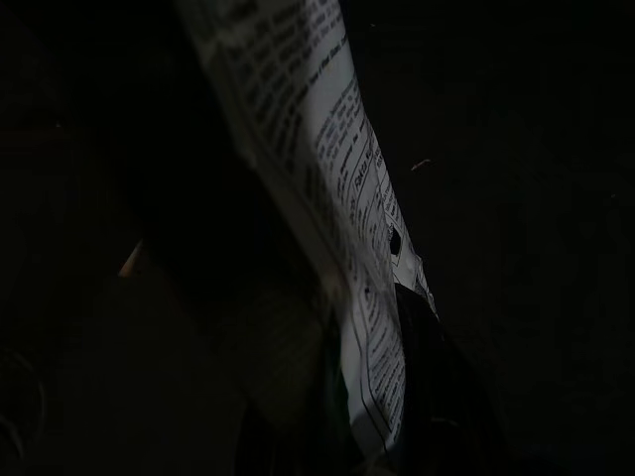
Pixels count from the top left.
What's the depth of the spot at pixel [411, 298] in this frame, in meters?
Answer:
0.084
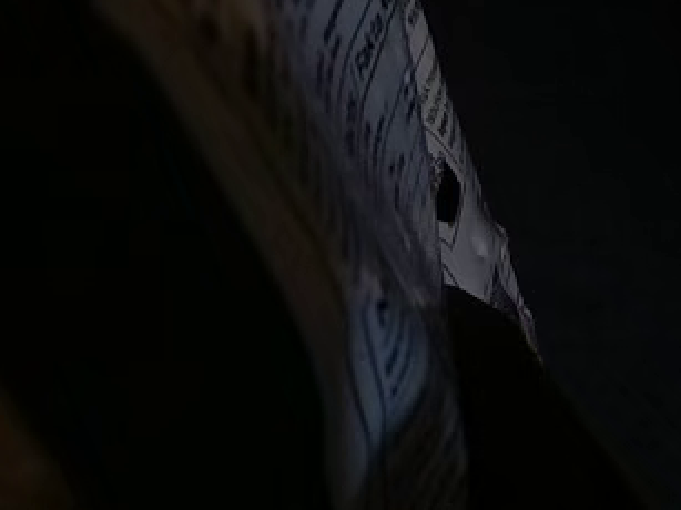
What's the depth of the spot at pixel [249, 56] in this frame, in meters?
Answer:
0.054
